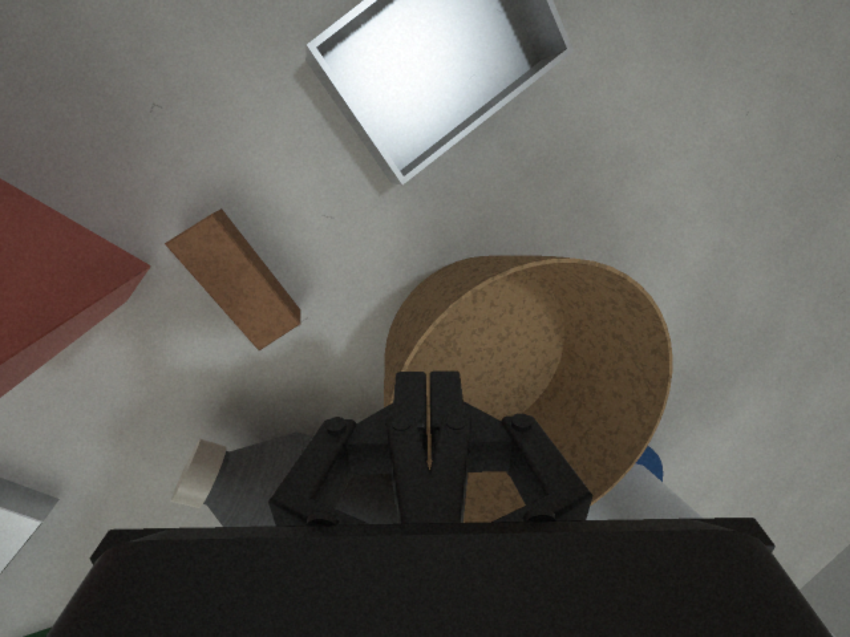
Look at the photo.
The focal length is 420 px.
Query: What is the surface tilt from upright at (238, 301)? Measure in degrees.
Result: 90°
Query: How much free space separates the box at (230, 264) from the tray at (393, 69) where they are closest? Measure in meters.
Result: 0.074 meters
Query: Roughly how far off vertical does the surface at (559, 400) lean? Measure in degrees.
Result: 11°
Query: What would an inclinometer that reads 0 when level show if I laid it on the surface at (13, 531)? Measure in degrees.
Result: 0°
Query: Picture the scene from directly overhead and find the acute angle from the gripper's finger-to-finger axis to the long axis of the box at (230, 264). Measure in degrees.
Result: 61°
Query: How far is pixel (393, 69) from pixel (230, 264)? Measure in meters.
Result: 0.120 meters
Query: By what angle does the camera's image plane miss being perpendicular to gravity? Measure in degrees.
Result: 25°
